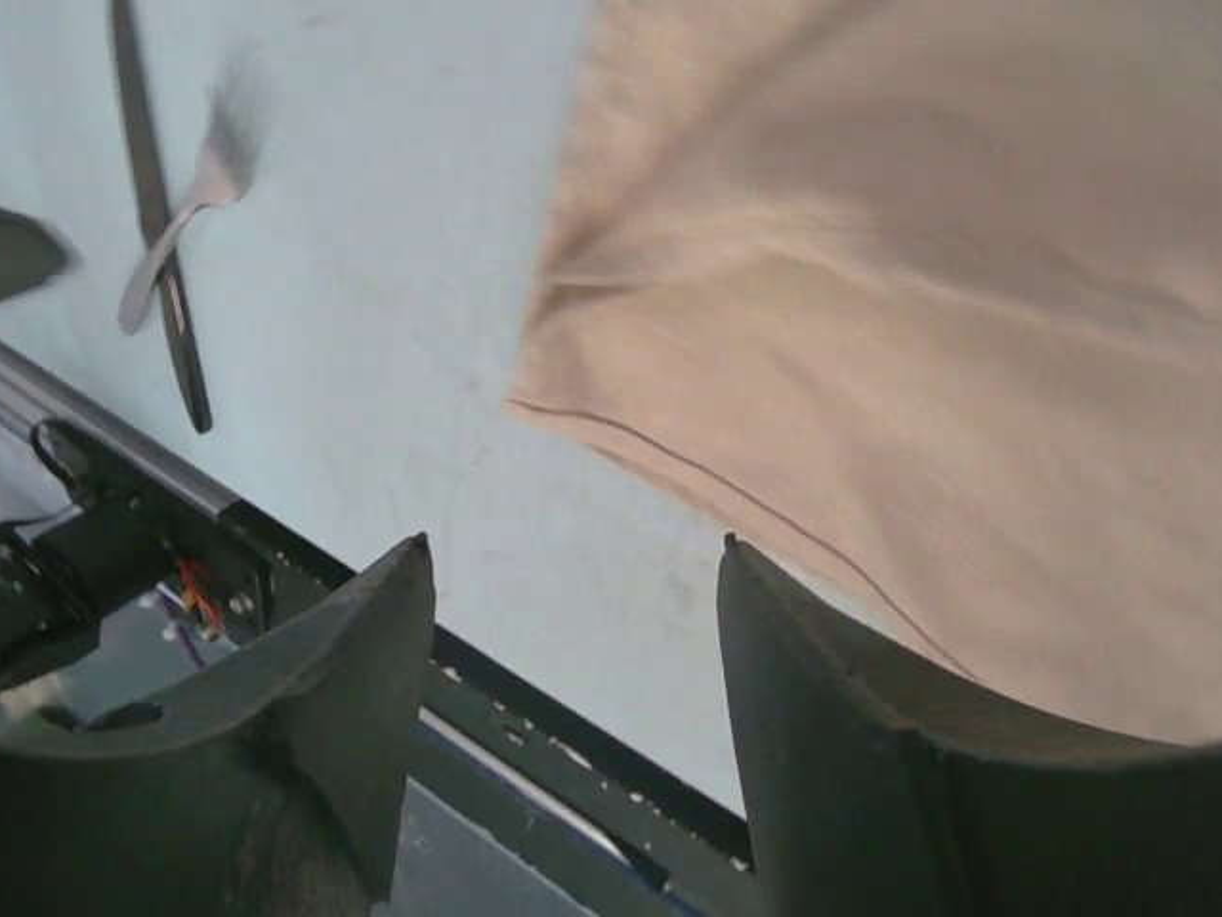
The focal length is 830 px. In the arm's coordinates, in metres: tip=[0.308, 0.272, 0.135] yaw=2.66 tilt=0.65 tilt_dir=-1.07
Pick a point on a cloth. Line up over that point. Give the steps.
Cloth: at (961, 291)
Going straight down, the gripper lands at: (798, 335)
Gap right in the picture ≈ 0.040 m
Gap up in the picture ≈ 0.021 m
Picture right, in the arm's axes = (cos(yaw), sin(yaw)) = (cos(2.66), sin(2.66)) = (-0.886, 0.463)
Picture up, in the arm's axes = (-sin(yaw), cos(yaw)) = (-0.463, -0.886)
Move = gap right × picture right + gap up × picture up = 0.040 × (-0.886, 0.463) + 0.021 × (-0.463, -0.886) = (-0.045, 0.000) m
Goal = tip + move = (0.308, 0.272) + (-0.045, 0.000) = (0.263, 0.272) m
Distance to move = √((-0.045)² + 0.000²) = 0.045 m
Already lined up (within 0.02 m)? 0.045 ≥ 0.02, so no
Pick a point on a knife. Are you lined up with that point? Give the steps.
Knife: at (180, 314)
Going straight down, the gripper lands at: (798, 335)
Gap right in the picture ≈ -0.302 m
Gap up in the picture ≈ -0.056 m (measured parallel to the ground, though from here the point appears above the landing spot)
Picture right, in the arm's axes = (cos(yaw), sin(yaw)) = (cos(2.66), sin(2.66)) = (-0.886, 0.463)
Picture up, in the arm's axes = (-sin(yaw), cos(yaw)) = (-0.463, -0.886)
Move = gap right × picture right + gap up × picture up = -0.302 × (-0.886, 0.463) + (-0.056) × (-0.463, -0.886) = (0.293, -0.090) m
Goal = tip + move = (0.308, 0.272) + (0.293, -0.090) = (0.601, 0.182) m
Distance to move = √(0.293² + (-0.090)²) = 0.307 m
Lined up (within 0.02 m)? 0.307 ≥ 0.02, so no
